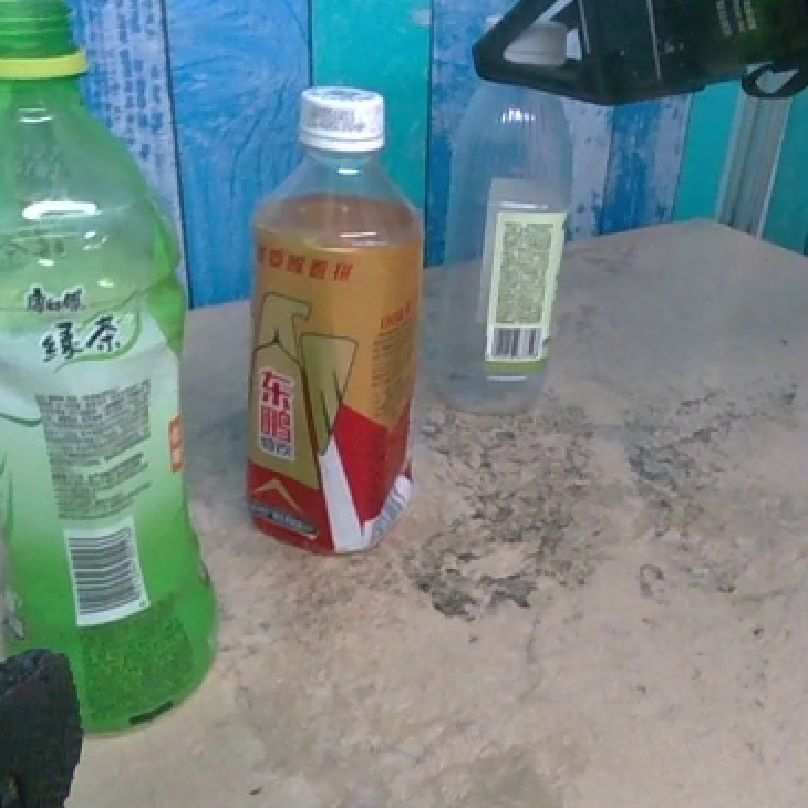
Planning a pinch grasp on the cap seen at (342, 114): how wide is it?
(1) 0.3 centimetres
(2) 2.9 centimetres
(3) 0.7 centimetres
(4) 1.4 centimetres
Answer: (2) 2.9 centimetres
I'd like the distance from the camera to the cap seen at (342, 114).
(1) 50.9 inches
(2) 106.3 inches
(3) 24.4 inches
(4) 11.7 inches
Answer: (4) 11.7 inches
